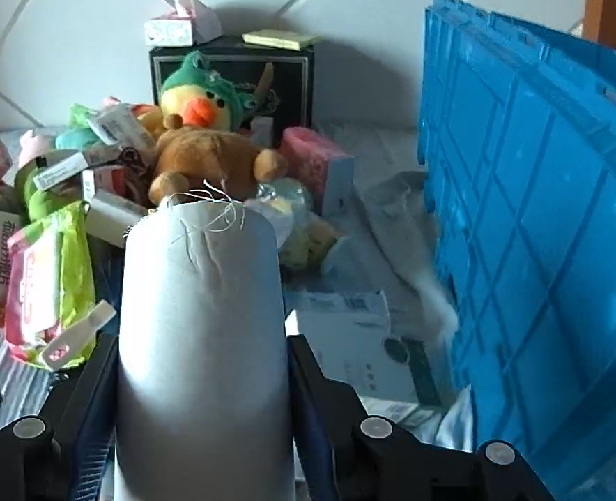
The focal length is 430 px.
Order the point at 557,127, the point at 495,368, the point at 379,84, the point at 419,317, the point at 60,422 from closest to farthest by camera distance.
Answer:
the point at 60,422 → the point at 557,127 → the point at 495,368 → the point at 419,317 → the point at 379,84

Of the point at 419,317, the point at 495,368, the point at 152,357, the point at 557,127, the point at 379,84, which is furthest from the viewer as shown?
the point at 379,84

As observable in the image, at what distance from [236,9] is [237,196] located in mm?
462

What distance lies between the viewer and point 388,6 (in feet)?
2.293

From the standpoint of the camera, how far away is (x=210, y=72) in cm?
55.7

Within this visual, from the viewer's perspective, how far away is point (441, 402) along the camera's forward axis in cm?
34.2

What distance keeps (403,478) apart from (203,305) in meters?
0.057

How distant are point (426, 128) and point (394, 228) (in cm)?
13.3

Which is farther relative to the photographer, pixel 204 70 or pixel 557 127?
pixel 204 70

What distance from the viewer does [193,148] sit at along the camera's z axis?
0.411 m

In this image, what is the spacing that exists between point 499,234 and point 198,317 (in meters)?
0.219

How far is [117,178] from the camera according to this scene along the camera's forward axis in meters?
0.404

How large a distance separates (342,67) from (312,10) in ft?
0.401

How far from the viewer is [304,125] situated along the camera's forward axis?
70.3cm

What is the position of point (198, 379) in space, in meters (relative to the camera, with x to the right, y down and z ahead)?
(-0.023, 0.028, 0.089)

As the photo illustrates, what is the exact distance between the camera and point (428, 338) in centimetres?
40.4

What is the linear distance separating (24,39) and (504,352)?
0.937 metres

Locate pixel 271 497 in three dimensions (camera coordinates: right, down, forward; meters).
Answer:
(-0.005, 0.055, 0.085)

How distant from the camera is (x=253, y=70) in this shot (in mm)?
638

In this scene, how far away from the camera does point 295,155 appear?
57.5 cm

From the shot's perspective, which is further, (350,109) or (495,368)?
(350,109)

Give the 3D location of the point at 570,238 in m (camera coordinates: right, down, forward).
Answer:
(0.120, -0.004, 0.168)

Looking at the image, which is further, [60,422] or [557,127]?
[557,127]
